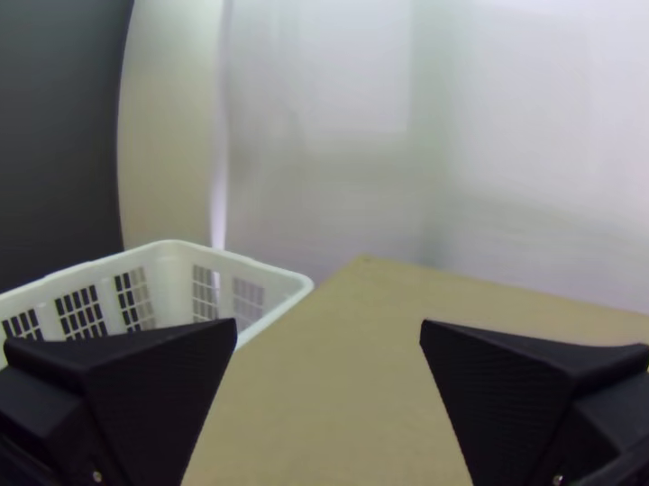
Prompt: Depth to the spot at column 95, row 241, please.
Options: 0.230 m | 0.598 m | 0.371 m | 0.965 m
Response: 0.965 m

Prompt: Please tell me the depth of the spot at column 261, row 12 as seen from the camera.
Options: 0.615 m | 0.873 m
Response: 0.615 m

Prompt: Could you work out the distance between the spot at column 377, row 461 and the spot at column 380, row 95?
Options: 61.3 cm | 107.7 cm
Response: 61.3 cm

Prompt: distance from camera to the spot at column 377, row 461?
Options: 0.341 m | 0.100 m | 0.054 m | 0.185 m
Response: 0.185 m

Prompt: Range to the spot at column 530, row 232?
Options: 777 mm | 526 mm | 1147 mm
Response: 526 mm

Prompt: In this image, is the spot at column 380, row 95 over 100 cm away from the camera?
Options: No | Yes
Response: No

